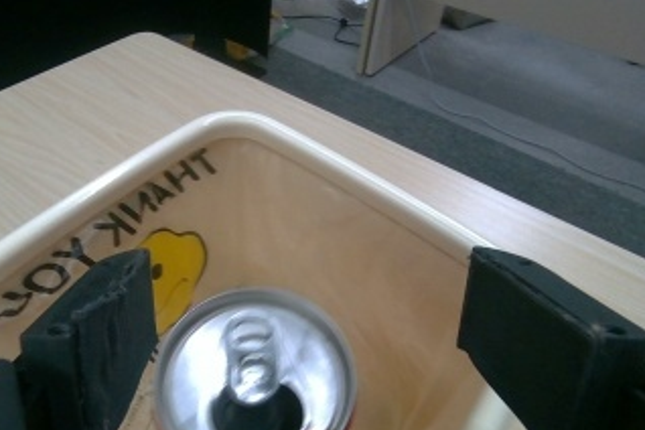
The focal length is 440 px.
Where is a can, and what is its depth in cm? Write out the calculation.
Pixel: (254, 380)
Edge pixels: (155, 385), (355, 385)
Apparent size = 355 - 155 = 200 px
True size ~ 5.4 cm
Distance from the camera = focal length * true size / apparent size = 440 * 5.4 / 200 = 11.9 cm
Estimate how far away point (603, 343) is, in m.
0.06
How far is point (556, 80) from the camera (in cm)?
169.0
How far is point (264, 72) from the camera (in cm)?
168.3
